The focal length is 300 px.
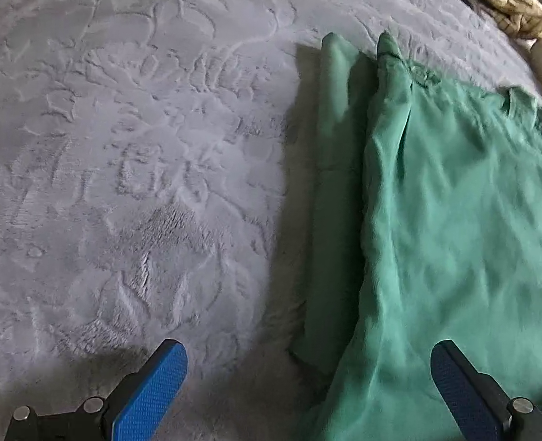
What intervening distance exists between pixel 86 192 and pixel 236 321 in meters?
0.089

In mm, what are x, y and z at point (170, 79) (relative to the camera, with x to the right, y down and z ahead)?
(-56, -77, 143)

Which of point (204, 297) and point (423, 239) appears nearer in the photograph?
point (204, 297)

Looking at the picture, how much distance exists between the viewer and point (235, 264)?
12.6 centimetres

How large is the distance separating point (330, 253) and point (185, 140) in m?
0.088

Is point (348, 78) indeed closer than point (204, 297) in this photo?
No

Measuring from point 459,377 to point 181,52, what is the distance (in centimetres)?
20.3

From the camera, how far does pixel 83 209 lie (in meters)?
0.113

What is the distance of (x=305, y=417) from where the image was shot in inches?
4.47

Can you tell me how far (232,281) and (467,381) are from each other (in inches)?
3.85

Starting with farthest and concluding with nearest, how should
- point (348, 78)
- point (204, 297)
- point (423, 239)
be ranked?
point (348, 78) → point (423, 239) → point (204, 297)

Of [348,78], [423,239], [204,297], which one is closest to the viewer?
[204,297]

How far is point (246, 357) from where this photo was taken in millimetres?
116

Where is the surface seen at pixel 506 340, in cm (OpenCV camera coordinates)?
(15.6, 7.7, 14.0)

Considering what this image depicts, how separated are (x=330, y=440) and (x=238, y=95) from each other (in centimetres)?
17.9

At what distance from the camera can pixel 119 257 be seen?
11.3cm

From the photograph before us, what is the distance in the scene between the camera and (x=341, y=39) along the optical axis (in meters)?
0.191

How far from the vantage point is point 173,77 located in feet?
0.471

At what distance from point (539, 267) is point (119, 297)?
29.3cm

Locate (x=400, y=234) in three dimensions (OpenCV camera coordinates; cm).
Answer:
(6.4, 0.6, 13.9)

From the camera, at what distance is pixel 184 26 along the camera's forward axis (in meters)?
0.155

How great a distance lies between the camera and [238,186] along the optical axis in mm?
137
